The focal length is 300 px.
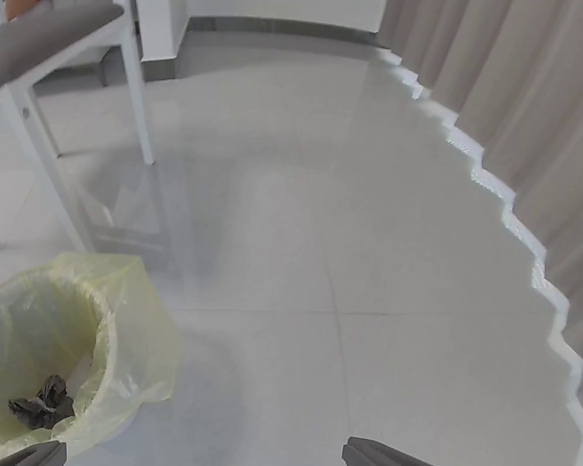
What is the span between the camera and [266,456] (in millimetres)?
442

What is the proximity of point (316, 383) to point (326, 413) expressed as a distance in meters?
0.060

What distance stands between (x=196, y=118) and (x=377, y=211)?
685 millimetres

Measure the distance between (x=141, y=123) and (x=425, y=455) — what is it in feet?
3.355

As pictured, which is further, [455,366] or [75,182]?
[75,182]

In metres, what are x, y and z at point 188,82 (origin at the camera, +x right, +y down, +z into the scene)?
(-0.408, -0.673, 1.240)

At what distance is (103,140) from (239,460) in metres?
1.033

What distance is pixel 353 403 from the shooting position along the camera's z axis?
540mm

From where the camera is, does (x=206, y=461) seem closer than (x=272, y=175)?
Yes

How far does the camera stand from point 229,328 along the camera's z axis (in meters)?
0.581

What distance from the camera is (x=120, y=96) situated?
43.72 inches

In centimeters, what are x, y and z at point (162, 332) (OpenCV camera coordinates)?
(-18.1, 14.1, 38.8)

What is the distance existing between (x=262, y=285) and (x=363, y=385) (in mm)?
297

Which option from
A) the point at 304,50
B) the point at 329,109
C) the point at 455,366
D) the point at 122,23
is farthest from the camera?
the point at 304,50

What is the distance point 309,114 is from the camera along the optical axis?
119.1 cm

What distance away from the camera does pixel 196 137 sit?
0.974 meters

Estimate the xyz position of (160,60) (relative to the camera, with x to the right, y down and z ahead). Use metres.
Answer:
(-0.504, -0.759, 1.152)

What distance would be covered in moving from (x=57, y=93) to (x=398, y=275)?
1.565 meters

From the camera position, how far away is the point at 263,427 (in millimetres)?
474

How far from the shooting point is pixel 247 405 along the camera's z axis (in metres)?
0.492

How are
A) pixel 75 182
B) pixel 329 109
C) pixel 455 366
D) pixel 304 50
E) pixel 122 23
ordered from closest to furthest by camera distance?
pixel 122 23 → pixel 455 366 → pixel 75 182 → pixel 329 109 → pixel 304 50

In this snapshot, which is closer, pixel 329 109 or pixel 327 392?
pixel 327 392

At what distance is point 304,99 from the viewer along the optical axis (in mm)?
1273
